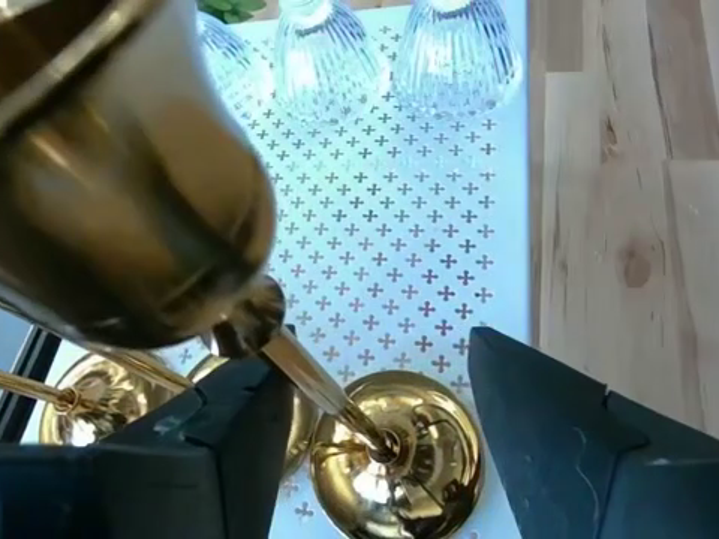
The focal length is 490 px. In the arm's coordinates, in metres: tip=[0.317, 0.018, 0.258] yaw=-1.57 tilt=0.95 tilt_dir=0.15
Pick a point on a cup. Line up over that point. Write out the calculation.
Cup: pixel (69, 178)
Going straight down, the gripper lands at: (420, 458)
Error right in the image ≈ -0.020 m
Error up in the image ≈ -0.014 m (measured parallel to the ground, though from here the point appears above the landing spot)
Image right, in the arm's axes = (cos(yaw), sin(yaw)) = (cos(-1.57), sin(-1.57)) = (0.001, -1.000)
Image up, in the arm's axes = (-sin(yaw), cos(yaw)) = (1.000, 0.001)
Move = error right * image right + error up * image up = -0.020 * (0.001, -1.000) + (-0.014) * (1.000, 0.001) = (-0.014, 0.020) m
Goal = tip + move = (0.317, 0.018) + (-0.014, 0.020) = (0.303, 0.038) m
Distance to move = sqrt((-0.014)^2 + 0.020^2) = 0.024 m
Lined up to begin with (within 0.02 m)? 0.024 >= 0.02, so no
